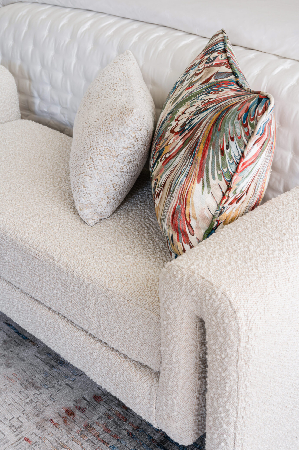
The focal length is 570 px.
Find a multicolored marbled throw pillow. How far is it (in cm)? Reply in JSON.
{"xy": [209, 148], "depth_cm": 116.0}
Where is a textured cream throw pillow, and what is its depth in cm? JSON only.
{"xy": [110, 138], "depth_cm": 138.1}
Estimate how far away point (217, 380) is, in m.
1.056
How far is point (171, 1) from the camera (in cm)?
187.2
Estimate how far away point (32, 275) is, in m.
1.395
